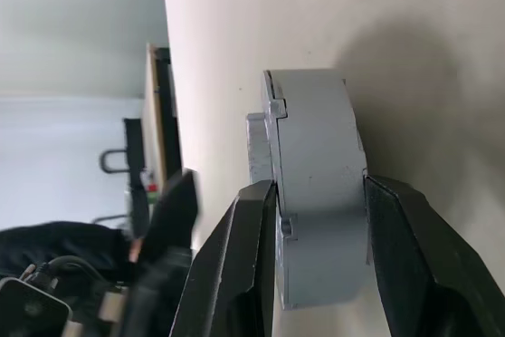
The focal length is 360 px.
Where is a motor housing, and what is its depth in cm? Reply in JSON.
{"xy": [315, 170], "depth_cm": 9.5}
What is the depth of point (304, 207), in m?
0.094
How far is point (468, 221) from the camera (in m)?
0.098
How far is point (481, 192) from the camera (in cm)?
9.3
